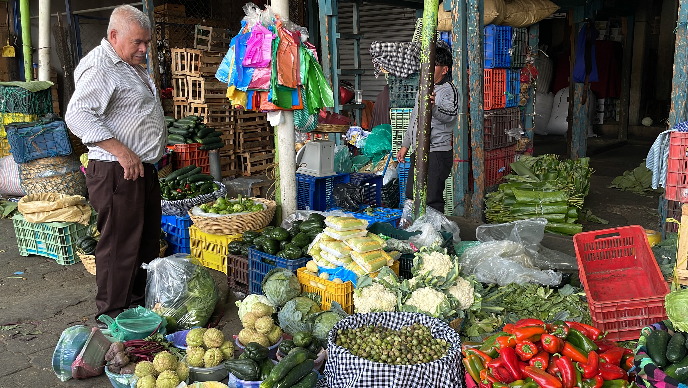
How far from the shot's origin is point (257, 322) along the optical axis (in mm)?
3545

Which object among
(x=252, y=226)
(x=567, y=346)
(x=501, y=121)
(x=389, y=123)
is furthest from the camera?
(x=389, y=123)

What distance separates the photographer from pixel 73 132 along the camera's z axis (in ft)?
12.5

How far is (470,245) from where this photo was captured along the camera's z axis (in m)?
5.12

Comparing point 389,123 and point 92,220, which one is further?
point 389,123

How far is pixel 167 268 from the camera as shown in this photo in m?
4.14

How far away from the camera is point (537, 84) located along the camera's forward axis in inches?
594

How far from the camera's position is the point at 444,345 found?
3.17m

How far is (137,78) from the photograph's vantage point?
13.2ft

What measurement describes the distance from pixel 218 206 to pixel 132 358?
2073 millimetres

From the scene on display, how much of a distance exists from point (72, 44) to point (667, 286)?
12032 mm

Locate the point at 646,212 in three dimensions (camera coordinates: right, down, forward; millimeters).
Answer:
(4247, 257, 7555)

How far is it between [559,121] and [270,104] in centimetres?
1198

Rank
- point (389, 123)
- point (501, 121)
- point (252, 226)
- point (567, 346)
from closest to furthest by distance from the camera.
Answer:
1. point (567, 346)
2. point (252, 226)
3. point (501, 121)
4. point (389, 123)

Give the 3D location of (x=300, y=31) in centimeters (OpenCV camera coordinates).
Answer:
(-42, -159, 528)

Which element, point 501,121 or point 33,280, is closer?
point 33,280

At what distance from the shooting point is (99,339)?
3.45 meters

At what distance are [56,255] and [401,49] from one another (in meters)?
4.96

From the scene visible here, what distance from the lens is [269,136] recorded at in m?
10.8

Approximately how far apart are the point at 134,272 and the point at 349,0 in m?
6.46

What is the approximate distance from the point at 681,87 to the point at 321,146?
11.9ft

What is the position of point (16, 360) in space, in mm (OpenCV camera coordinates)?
(-2263, 1150, 3711)

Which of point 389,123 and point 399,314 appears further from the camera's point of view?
point 389,123
